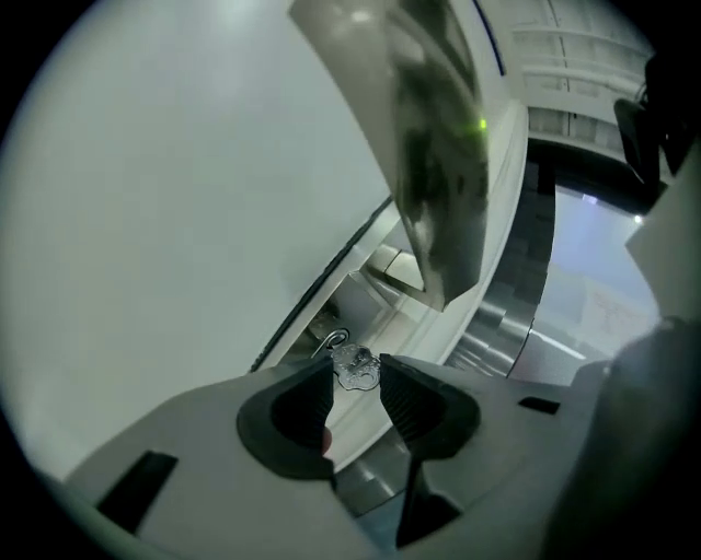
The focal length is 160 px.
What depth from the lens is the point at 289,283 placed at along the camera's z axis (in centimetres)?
8.4

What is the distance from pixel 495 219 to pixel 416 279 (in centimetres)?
20.4

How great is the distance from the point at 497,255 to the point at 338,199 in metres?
0.26

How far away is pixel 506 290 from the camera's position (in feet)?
1.11

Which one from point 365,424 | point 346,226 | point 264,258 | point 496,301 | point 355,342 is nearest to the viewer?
point 264,258

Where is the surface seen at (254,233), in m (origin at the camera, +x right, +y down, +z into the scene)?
(-0.043, -0.020, 0.065)

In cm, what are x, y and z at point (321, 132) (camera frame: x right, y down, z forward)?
(-1.5, -7.1, 6.5)

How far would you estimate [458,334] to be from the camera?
188mm

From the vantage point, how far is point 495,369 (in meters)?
0.33

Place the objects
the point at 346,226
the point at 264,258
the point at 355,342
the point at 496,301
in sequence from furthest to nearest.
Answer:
the point at 496,301
the point at 355,342
the point at 346,226
the point at 264,258

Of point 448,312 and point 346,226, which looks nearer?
point 346,226

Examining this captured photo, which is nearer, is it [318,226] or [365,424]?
[318,226]

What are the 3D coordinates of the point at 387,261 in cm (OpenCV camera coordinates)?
(2.3, -1.1, 10.8)

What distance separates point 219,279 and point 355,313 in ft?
0.27

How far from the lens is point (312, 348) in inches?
3.93

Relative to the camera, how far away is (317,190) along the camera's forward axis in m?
0.07

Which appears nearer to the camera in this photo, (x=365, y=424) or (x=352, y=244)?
(x=352, y=244)

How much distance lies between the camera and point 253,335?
3.17 inches

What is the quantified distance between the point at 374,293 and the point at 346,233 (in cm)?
4.6

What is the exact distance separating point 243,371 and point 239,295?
0.05 m

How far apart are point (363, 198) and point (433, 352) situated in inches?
6.79

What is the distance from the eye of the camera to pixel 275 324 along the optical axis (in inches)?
3.41

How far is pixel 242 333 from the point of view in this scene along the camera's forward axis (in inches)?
3.00
